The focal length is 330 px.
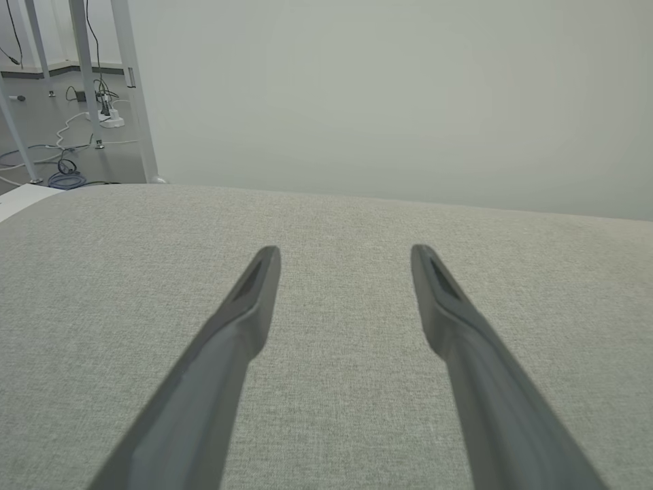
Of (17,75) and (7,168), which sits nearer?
(7,168)

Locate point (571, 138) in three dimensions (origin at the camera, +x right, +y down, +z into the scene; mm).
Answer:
(472, -206, 614)

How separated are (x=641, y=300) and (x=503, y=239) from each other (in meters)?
0.138

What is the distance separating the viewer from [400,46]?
1.760 ft

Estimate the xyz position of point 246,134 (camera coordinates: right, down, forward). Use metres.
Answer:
(-0.155, -0.215, 0.637)

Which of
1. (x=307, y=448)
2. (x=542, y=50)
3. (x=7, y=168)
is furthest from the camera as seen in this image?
(x=7, y=168)

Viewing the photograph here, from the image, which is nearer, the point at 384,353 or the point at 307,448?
the point at 307,448

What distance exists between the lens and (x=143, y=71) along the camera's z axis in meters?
0.575

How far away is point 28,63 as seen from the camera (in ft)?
6.422

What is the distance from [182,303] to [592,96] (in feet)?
2.425

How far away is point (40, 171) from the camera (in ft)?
3.914

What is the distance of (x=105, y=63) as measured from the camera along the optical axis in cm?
206.0

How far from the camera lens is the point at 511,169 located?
0.659 m

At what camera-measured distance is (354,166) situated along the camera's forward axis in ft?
2.193

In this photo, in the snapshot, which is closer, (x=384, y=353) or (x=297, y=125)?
(x=384, y=353)

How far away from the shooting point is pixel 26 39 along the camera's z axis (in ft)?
6.152

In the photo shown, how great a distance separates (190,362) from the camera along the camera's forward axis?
0.221ft

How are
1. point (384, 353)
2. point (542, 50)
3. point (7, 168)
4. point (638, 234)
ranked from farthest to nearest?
point (7, 168) > point (542, 50) > point (638, 234) > point (384, 353)

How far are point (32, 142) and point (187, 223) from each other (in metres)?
1.588

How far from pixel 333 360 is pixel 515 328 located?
0.153 m

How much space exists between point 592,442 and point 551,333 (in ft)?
0.282

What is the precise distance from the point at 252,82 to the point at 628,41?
2.123ft

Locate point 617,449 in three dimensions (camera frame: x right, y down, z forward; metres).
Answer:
(0.181, 0.128, 0.197)
